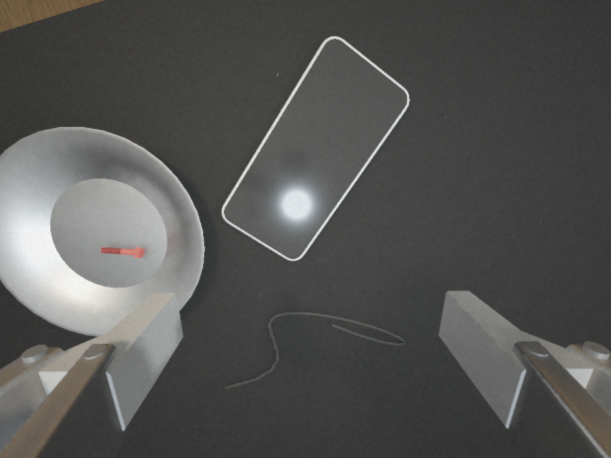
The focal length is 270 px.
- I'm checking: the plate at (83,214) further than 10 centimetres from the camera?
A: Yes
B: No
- A: Yes
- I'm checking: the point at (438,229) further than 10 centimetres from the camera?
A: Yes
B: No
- A: Yes
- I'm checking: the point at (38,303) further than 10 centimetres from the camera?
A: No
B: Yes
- B: Yes
